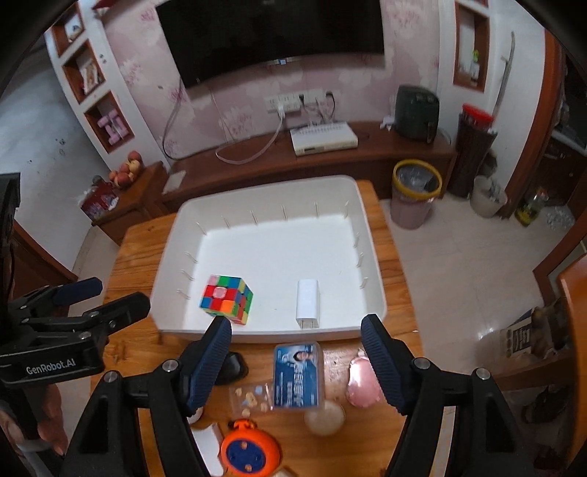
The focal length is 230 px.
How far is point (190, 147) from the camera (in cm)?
122.2
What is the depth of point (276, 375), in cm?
25.0
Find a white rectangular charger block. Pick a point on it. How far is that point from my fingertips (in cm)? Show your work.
Where the fingertips would meet: at (299, 322), depth ≈ 12.9 cm
White rectangular charger block: at (308, 294), depth ≈ 29.1 cm
Forward = object depth - fingertip depth = 29.1 - 12.9 = 16.2 cm
Right of the fingertips ≈ 1.3 cm
Down from the fingertips ≈ 0.8 cm
Total distance = √(forward² + right² + down²) = √(16.2² + 1.3² + 0.8²) = 16.3 cm
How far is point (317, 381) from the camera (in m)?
0.233
